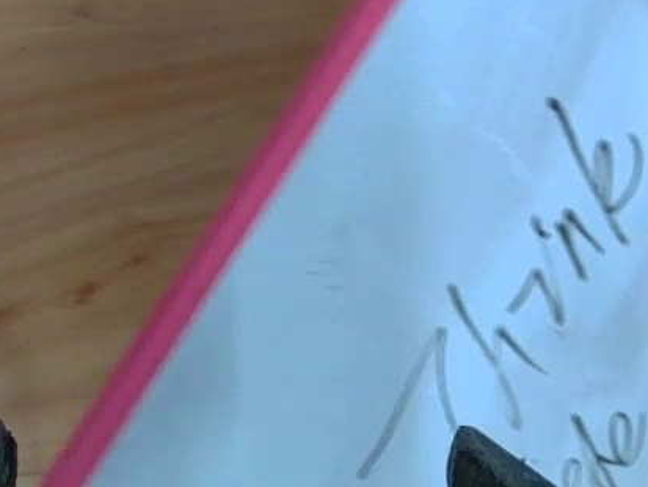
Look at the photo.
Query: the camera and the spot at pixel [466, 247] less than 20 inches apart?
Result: Yes.
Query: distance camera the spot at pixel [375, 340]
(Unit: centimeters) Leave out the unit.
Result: 22.0
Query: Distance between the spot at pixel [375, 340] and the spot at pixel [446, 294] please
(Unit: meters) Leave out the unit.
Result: 0.023
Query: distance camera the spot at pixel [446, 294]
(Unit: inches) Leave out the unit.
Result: 9.2
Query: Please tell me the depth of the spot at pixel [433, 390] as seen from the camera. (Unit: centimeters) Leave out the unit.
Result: 23.7
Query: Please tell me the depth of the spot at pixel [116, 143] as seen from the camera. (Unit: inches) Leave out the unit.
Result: 14.3
